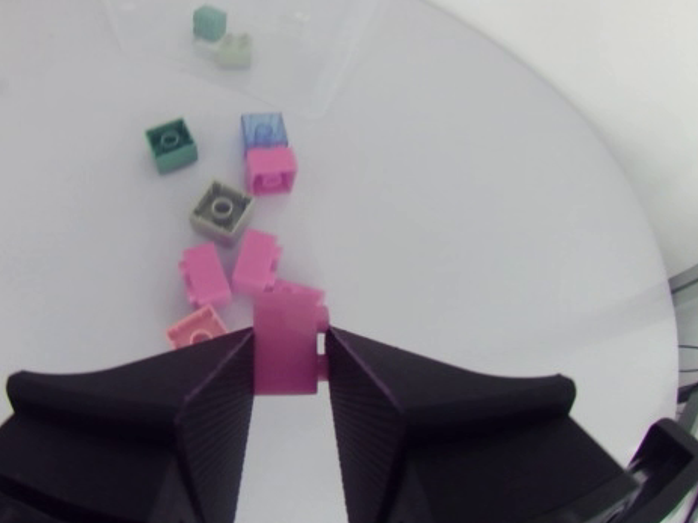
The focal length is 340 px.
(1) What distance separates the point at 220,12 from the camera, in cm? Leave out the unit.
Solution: 18.8
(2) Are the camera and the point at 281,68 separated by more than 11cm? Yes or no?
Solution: yes
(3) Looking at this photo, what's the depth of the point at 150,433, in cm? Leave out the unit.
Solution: 3.5
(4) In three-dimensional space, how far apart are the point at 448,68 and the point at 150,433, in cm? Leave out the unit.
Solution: 46.8
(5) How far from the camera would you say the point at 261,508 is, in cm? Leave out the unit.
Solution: 16.2
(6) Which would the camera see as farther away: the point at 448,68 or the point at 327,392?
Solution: point at 448,68
